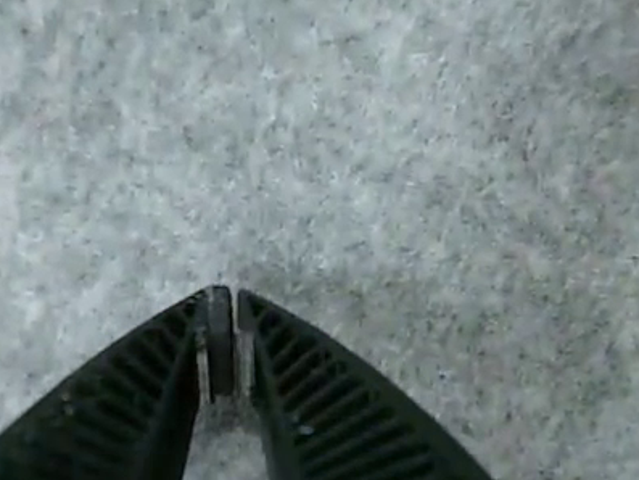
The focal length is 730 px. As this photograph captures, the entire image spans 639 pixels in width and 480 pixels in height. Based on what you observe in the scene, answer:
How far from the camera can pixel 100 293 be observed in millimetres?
125

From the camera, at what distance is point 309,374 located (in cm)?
10.5

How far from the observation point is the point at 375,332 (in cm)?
13.3

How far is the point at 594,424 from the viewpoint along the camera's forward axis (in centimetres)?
14.1

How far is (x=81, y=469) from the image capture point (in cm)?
8.5

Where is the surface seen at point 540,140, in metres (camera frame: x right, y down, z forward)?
(0.040, -0.018, 0.135)

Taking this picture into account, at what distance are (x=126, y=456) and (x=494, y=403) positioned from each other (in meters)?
0.07

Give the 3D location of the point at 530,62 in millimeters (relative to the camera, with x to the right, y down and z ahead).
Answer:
(38, -32, 133)

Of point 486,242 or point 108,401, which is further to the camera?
point 486,242

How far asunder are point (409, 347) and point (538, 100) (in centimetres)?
5.0

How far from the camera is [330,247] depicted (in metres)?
0.13

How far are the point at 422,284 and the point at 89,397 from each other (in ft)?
0.20

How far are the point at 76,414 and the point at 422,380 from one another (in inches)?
2.56

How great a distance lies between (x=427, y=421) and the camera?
94 millimetres

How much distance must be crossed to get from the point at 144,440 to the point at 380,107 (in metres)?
0.07

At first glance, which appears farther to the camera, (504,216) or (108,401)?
(504,216)

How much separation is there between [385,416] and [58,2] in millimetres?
85

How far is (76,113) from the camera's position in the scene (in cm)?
12.2

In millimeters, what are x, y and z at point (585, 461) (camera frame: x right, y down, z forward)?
(48, 40, 142)

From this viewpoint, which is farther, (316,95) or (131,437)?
(316,95)

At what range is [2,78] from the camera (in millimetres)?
119
